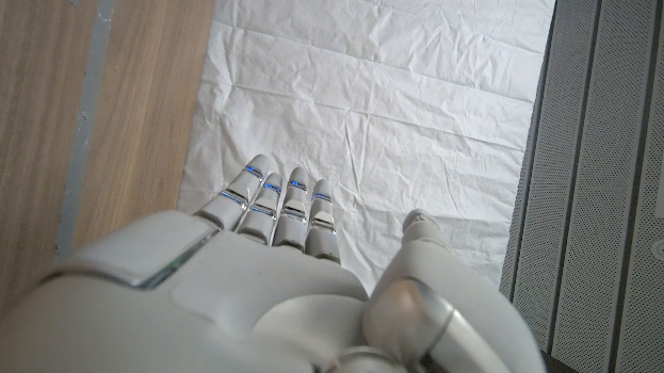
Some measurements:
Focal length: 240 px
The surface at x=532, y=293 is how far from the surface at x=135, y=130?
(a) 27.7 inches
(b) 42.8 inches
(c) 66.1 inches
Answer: (c) 66.1 inches
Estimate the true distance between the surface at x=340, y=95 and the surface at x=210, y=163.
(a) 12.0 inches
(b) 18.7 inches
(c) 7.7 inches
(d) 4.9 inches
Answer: (a) 12.0 inches
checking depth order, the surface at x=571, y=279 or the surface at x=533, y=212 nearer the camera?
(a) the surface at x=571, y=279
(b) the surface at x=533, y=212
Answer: (a) the surface at x=571, y=279
